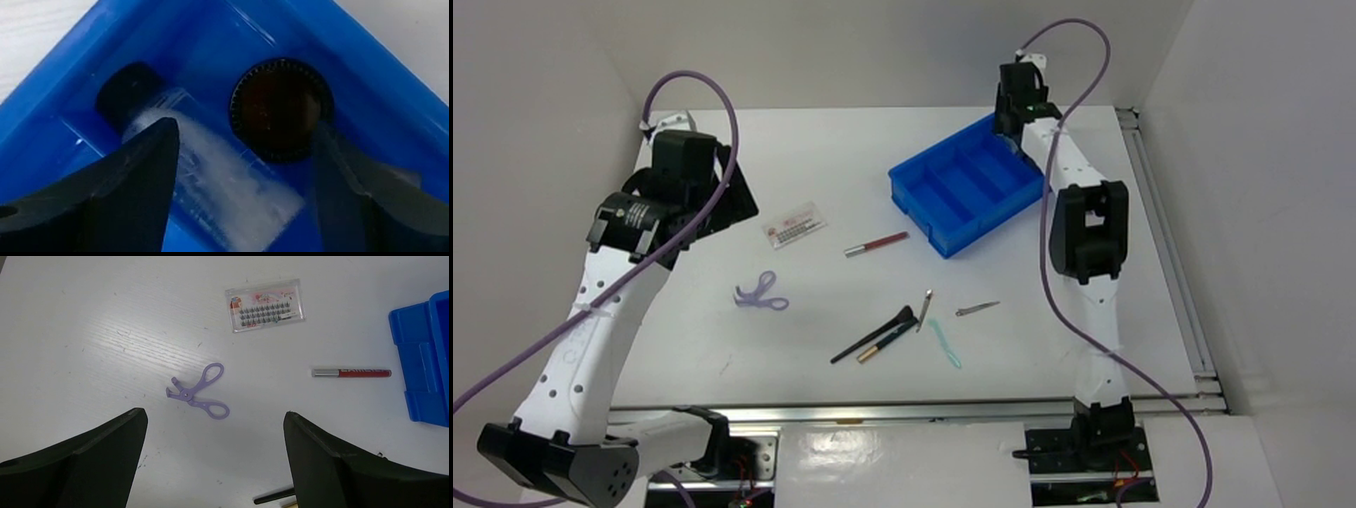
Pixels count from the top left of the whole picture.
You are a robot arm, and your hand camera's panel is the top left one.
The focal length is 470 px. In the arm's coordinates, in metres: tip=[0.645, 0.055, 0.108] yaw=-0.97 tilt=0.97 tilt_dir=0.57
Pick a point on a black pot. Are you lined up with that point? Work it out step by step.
Black pot: pixel (280, 105)
Going straight down, the gripper lands at: (242, 126)
Error right in the picture ≈ 0.016 m
Error up in the picture ≈ 0.009 m
Picture right, in the arm's axes = (cos(yaw), sin(yaw)) = (cos(-0.97), sin(-0.97)) = (0.565, -0.825)
Picture up, in the arm's axes = (-sin(yaw), cos(yaw)) = (0.825, 0.565)
Move = error right × picture right + error up × picture up = 0.016 × (0.565, -0.825) + 0.009 × (0.825, 0.565) = (0.016, -0.008) m
Goal = tip + move = (0.645, 0.055) + (0.016, -0.008) = (0.661, 0.047) m
Length of the move = √(0.016² + (-0.008)²) = 0.018 m
Lined up (within 0.02 m)? 0.018 < 0.02, so yes
